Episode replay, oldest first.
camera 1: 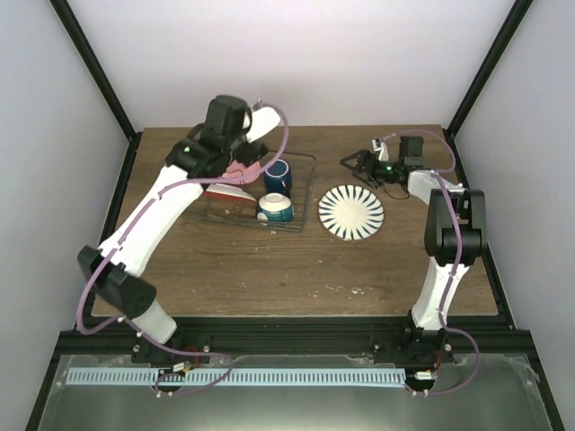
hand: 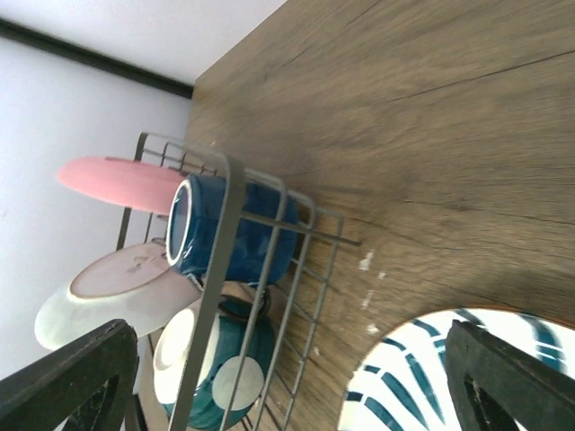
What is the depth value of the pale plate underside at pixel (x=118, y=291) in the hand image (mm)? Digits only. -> 365
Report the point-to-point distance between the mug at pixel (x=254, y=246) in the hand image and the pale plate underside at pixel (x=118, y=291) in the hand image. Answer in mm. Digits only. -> 187
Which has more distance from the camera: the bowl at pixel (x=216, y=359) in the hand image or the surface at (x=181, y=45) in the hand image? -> surface at (x=181, y=45) in the hand image
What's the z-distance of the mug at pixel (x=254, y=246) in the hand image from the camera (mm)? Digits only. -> 270
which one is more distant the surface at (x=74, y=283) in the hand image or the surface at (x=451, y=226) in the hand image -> surface at (x=74, y=283) in the hand image
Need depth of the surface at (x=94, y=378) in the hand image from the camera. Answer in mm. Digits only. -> 76
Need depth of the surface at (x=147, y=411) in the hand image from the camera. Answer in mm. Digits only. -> 684
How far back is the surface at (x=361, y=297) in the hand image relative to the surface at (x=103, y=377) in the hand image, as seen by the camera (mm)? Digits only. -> 166
